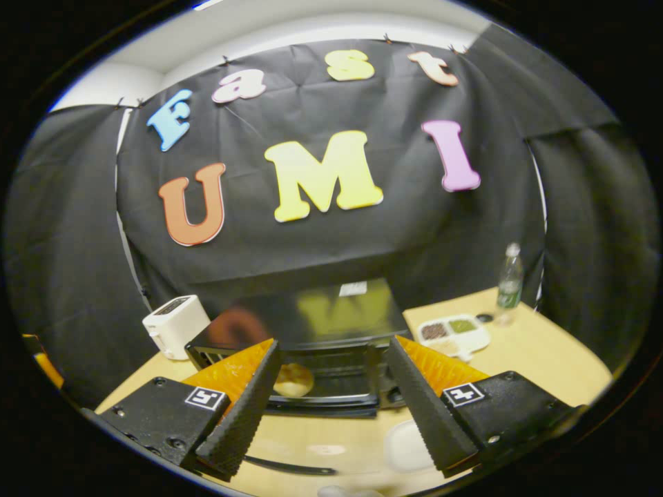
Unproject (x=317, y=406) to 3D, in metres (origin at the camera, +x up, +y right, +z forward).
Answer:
(-0.303, -0.023, 0.280)

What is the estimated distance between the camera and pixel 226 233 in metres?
0.676

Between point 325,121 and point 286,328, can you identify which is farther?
point 325,121

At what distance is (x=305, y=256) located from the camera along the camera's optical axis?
687mm

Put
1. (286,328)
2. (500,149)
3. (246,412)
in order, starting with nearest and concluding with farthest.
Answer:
(246,412), (286,328), (500,149)

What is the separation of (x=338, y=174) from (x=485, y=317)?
26.02 inches

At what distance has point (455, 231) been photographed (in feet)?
2.160

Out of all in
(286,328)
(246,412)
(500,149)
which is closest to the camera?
(246,412)

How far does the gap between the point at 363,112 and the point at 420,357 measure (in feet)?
2.735

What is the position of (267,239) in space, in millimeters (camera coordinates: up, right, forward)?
(32, -204, 687)

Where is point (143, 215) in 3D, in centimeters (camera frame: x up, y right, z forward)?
(15.6, -73.8, 62.2)

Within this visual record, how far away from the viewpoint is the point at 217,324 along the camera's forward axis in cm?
35.4

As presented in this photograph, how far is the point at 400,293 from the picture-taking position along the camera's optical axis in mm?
680

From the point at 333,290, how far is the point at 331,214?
32.8 centimetres

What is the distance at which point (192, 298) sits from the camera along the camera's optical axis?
0.603 metres

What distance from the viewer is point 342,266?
2.235 feet

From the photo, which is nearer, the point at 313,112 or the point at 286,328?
the point at 286,328

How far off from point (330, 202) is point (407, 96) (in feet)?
1.938

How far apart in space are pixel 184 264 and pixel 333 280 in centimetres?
55.2

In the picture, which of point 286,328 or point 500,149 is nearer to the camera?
point 286,328

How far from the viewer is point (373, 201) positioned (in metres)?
0.675

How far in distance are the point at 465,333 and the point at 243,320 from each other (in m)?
0.489

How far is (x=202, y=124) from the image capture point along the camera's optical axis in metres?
0.612
